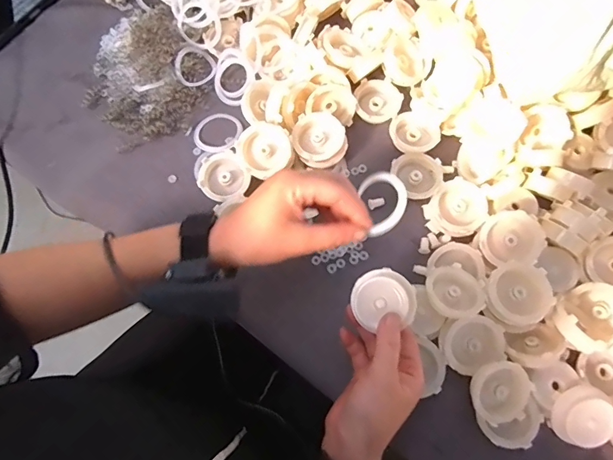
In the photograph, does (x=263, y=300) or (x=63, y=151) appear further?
(x=63, y=151)

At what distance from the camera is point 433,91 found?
0.47m

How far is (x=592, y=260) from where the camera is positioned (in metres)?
0.42

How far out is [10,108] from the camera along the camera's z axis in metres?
0.53

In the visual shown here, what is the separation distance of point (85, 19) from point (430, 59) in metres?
0.44

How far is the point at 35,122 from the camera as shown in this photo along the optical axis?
0.52 m

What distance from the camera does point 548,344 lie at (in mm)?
388

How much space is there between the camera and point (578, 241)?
1.364 ft

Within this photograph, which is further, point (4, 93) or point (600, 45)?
point (4, 93)

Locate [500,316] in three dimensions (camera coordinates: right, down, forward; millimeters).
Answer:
(174, 77, 387)

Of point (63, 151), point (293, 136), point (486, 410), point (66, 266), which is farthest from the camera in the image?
point (63, 151)

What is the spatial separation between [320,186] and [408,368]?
0.526 ft

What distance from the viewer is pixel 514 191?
0.45 metres

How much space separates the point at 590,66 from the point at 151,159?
436 mm

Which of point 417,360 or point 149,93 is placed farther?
point 149,93

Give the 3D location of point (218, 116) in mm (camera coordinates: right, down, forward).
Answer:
(-102, -133, 503)

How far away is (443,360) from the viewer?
1.300ft

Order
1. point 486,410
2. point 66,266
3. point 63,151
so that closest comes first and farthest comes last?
point 66,266, point 486,410, point 63,151

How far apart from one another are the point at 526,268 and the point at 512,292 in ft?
0.09

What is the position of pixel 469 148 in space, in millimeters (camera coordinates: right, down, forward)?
(176, -88, 465)

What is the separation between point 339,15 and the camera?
0.53 metres

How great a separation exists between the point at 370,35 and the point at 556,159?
24.7cm

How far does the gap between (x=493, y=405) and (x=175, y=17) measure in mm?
539
